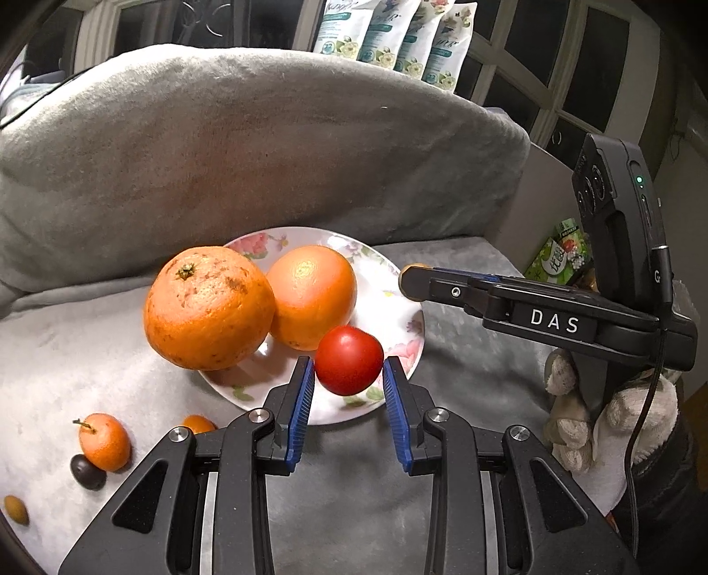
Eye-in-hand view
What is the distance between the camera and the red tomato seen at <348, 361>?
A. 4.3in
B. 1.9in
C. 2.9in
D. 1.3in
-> A
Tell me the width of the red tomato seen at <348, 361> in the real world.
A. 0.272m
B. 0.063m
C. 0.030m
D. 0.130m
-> C
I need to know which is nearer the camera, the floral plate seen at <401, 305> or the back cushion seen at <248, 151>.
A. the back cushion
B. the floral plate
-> A
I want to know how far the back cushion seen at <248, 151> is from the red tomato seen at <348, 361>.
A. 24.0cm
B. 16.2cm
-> B
